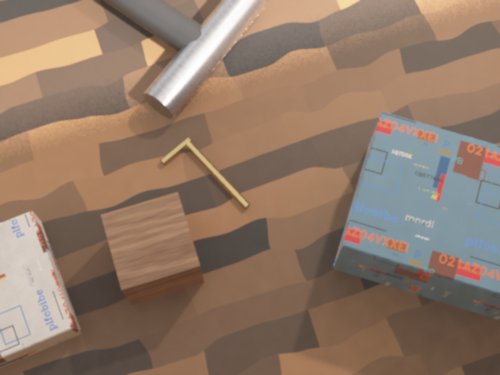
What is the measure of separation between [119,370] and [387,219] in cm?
19.8

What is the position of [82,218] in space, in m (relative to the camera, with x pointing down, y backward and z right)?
(0.021, -0.585, -0.115)

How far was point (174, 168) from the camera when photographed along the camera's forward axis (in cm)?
59.7

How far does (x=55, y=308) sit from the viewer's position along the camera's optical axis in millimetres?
539

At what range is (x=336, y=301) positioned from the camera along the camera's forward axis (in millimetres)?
568

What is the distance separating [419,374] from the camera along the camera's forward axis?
0.554m

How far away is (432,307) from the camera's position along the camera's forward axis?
567 millimetres

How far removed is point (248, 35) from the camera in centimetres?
62.9

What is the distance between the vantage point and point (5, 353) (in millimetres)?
531

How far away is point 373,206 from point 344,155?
0.282 feet

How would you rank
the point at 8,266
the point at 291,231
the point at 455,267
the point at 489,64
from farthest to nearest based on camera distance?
the point at 489,64, the point at 291,231, the point at 8,266, the point at 455,267

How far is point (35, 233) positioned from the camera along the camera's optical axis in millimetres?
554

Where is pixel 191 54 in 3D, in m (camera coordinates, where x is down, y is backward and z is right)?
(-0.093, -0.595, -0.041)

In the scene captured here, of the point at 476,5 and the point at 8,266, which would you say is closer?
the point at 8,266

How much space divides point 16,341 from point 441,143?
0.294 metres

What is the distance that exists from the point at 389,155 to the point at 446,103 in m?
0.105

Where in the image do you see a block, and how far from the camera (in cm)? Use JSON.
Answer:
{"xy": [152, 248], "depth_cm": 52.7}

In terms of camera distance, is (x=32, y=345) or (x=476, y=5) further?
(x=476, y=5)
